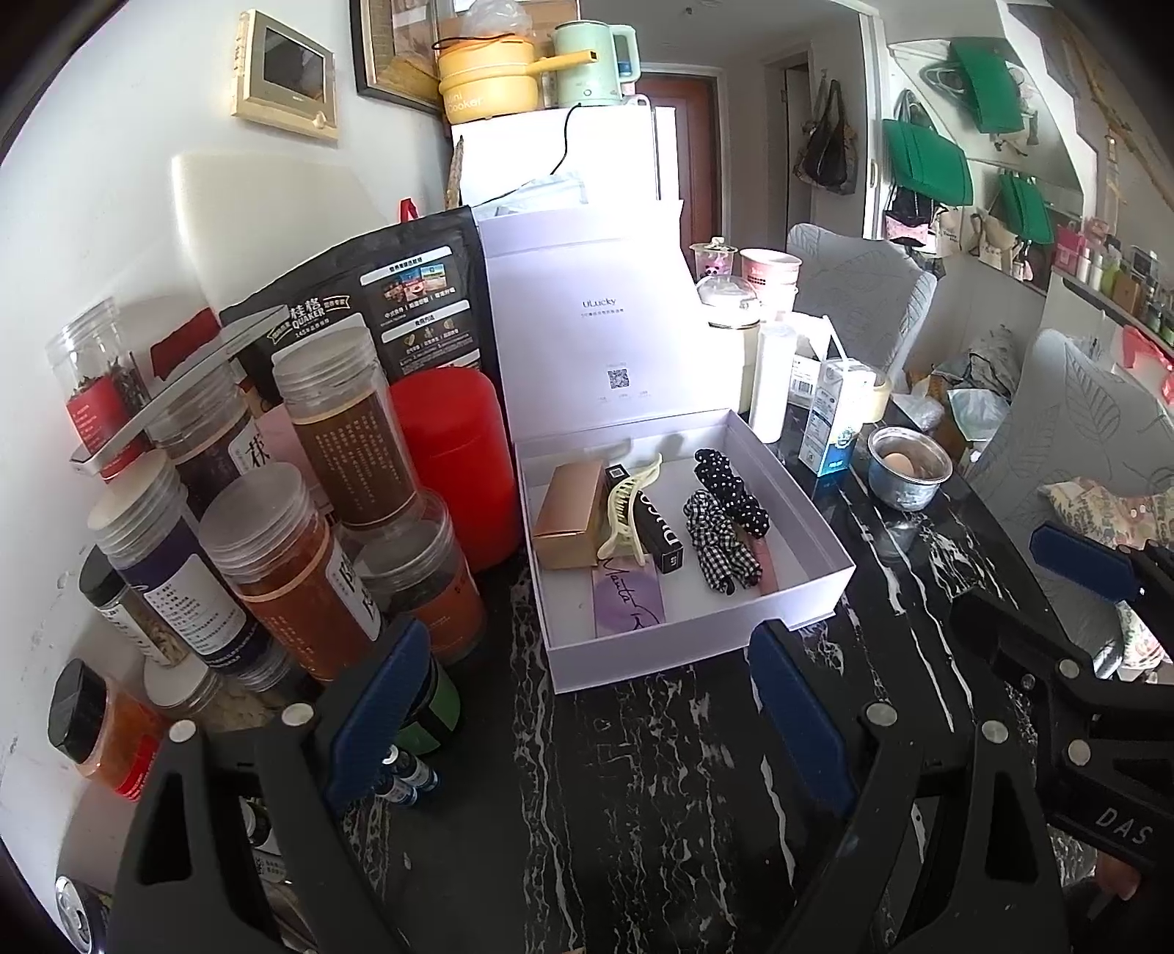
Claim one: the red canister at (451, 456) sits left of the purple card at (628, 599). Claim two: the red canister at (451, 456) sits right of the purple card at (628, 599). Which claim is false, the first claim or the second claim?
the second claim
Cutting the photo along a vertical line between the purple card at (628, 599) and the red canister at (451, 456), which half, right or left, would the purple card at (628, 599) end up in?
right
